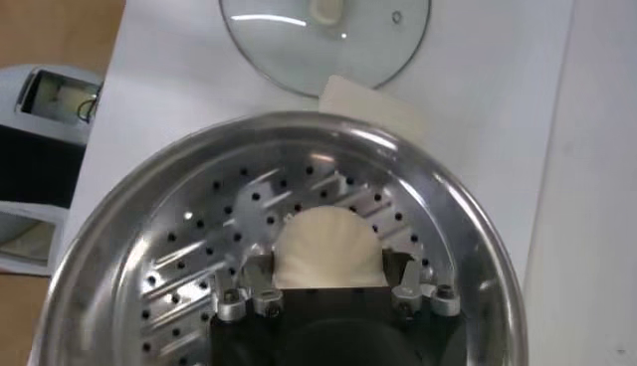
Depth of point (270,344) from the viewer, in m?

0.133 m

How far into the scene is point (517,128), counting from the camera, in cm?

46.1 cm

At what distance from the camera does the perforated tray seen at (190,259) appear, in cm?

26.8 cm

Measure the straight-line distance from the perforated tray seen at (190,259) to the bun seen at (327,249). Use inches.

4.8 in

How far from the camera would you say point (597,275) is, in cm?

45.4 cm

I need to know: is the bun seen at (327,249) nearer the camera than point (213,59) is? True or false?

true

